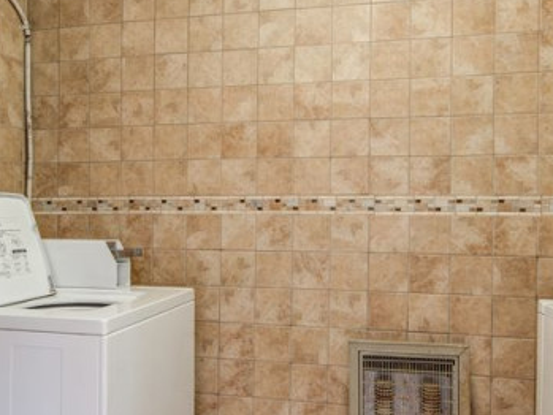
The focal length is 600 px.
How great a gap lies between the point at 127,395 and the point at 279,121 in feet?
4.21

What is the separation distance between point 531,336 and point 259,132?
4.26 ft

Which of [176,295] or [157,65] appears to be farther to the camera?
[157,65]

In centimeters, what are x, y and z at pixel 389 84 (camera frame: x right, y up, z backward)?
(42, 47, -244)

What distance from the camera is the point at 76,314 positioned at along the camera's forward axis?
164 cm

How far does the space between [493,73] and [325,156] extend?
2.24 ft

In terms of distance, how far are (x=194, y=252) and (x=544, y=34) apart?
1568mm

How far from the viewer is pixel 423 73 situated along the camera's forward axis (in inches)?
95.4

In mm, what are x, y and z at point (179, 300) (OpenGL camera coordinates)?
(-355, -336, -2139)

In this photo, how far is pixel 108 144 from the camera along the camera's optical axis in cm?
260

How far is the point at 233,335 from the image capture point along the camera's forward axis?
248 cm

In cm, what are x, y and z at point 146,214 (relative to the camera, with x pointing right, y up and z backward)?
(-57, -3, -257)

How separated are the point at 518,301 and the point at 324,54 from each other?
121 cm

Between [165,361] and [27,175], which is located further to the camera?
[27,175]

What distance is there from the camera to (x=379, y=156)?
2440 mm

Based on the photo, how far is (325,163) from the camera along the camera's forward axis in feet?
8.09

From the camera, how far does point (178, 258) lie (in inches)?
99.8

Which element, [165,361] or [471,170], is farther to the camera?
[471,170]

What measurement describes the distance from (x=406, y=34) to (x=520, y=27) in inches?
15.9

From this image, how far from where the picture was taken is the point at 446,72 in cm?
242

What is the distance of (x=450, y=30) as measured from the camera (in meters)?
2.42
